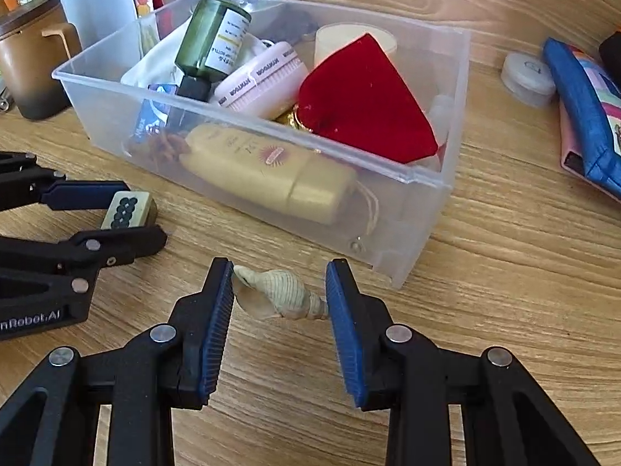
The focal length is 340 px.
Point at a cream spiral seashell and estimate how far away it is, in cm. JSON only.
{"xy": [280, 295], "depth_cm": 11.2}
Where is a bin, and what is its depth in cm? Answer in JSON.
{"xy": [415, 172], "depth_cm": 11.0}
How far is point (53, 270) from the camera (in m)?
0.116
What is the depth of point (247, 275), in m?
0.118
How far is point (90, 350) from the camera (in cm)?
14.1
